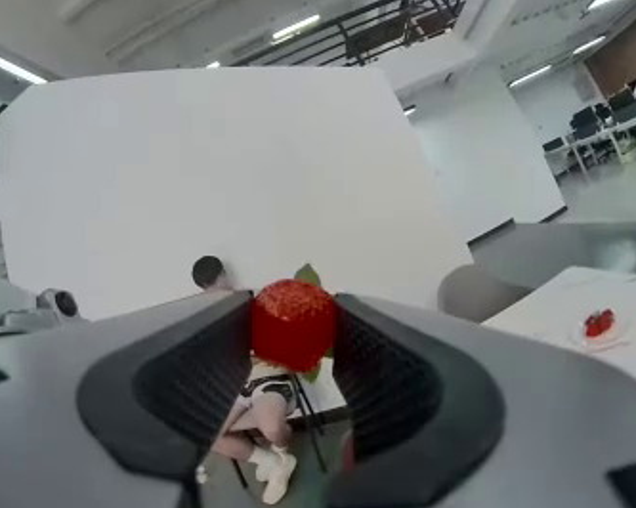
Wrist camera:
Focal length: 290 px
Query: camera to the spot at (x=117, y=12) distance pls
Measure in centimeters. Roughly is fine.
Result: 328 cm
Query: Using depth, how far is the spot at (x=117, y=12) from the spot at (x=478, y=58) in centimeters? Roughly is fine.
Result: 618 cm
Query: At what distance from the camera does the spot at (x=331, y=398) appear in centimeters? Roughly is fine.
Result: 186 cm
